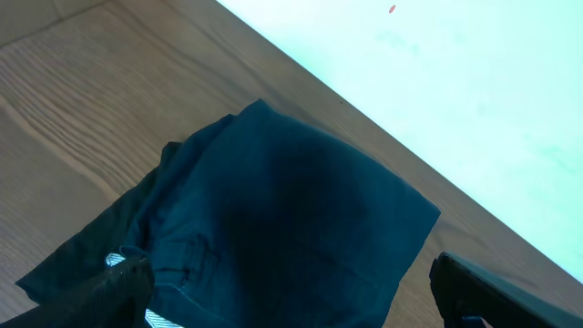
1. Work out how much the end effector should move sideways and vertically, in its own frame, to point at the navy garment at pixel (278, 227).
left by 1.5 centimeters, down by 11.6 centimeters
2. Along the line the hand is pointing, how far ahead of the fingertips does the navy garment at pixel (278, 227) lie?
16.9 centimeters
